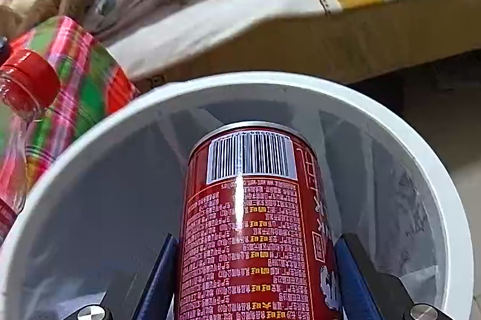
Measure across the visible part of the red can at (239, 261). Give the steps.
Physical span ~ 4.4 cm
Opposite edges: (179, 261), (334, 261)
Apparent span = 334 - 179 = 155 px
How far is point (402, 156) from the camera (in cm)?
17.0
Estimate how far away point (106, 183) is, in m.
0.234
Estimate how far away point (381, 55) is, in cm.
61.1
